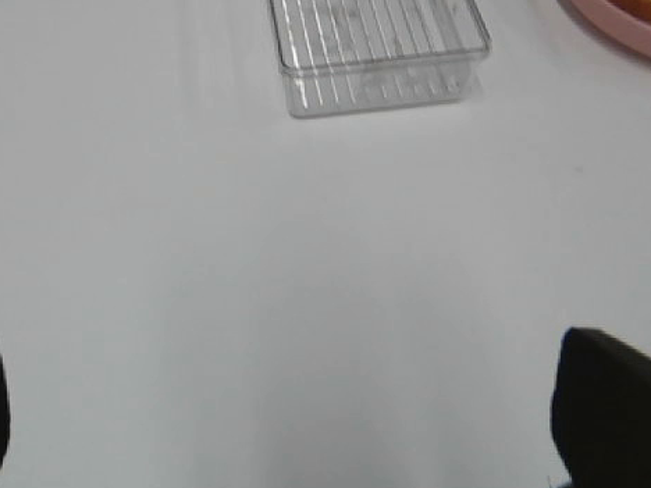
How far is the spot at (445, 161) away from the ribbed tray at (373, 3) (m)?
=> 0.152 metres
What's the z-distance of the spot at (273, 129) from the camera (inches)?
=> 17.6 inches
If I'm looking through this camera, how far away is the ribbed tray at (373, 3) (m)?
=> 0.512 metres
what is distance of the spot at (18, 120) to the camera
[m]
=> 0.441 metres
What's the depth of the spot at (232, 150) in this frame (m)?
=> 0.437 metres
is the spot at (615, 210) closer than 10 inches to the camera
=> No
